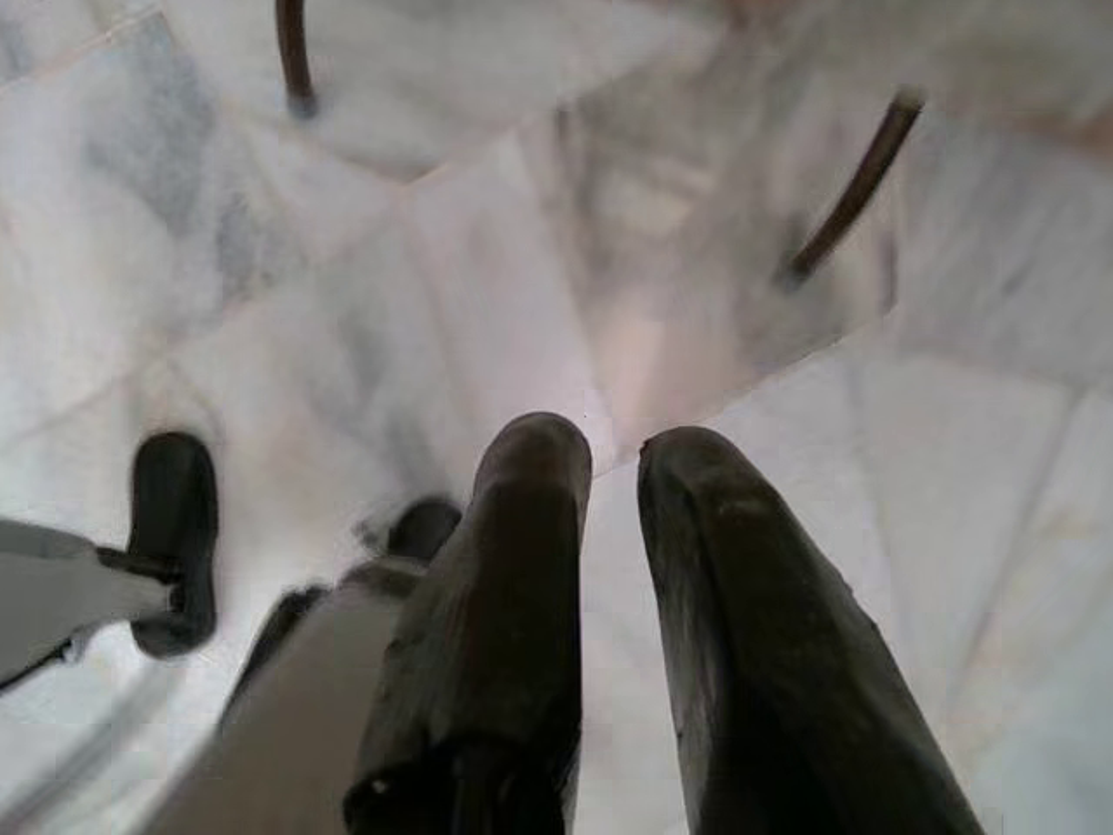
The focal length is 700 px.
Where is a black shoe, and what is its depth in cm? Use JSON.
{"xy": [171, 543], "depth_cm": 57.6}
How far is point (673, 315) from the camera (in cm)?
65.3
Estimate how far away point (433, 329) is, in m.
0.631
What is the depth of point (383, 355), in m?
0.627
